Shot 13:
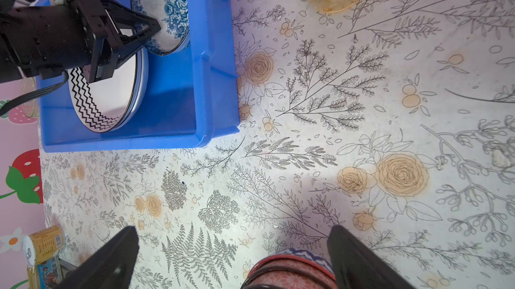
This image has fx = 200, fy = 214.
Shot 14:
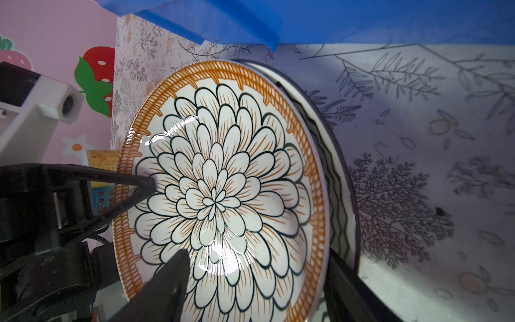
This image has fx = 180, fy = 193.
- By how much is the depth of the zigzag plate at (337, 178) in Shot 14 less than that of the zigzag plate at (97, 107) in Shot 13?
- 11.4 in
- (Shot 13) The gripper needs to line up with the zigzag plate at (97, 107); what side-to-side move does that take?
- Left by 10.0 in
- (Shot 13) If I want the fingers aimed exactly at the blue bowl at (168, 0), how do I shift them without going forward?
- Left by 3.5 in, up by 4.3 in
